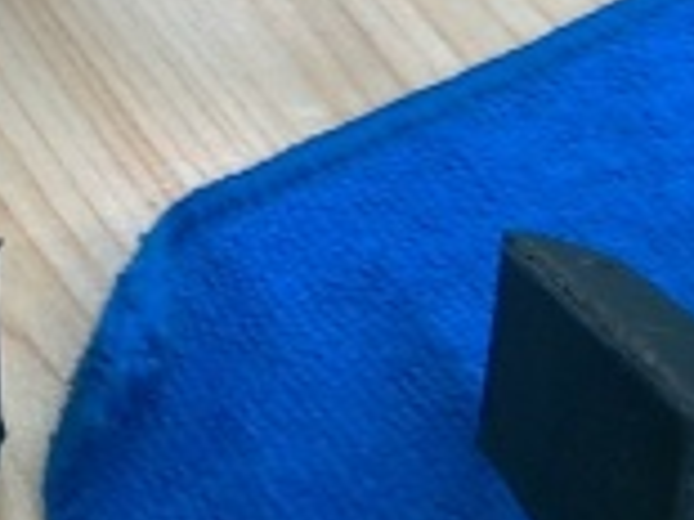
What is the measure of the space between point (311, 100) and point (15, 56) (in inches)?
1.74

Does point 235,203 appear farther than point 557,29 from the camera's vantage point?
No

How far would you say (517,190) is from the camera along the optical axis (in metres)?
0.14

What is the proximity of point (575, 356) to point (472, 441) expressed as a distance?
0.04 metres

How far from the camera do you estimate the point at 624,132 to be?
145 millimetres

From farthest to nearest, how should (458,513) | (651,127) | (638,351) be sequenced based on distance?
1. (651,127)
2. (458,513)
3. (638,351)

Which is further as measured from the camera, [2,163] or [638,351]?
[2,163]

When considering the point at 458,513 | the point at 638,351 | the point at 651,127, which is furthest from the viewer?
the point at 651,127

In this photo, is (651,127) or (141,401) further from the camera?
(651,127)

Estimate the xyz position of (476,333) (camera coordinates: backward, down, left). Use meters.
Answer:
(-0.127, 0.009, -0.016)

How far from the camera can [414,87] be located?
145 mm

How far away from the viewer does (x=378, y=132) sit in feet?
0.46

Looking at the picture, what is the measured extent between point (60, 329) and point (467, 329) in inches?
2.03

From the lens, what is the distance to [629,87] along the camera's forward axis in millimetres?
148

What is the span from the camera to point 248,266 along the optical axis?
5.01 inches

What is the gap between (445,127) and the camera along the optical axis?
141mm

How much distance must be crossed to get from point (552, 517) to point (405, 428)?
1.28 inches

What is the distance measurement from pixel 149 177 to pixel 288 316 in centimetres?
2.8

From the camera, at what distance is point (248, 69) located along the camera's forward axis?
0.468 ft

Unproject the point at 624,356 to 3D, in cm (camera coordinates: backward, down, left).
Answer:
(-7.9, 0.7, -2.1)

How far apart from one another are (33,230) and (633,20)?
94 mm

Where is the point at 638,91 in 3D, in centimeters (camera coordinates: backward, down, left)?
(-14.8, -2.4, -4.0)

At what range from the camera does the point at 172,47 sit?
0.467 feet
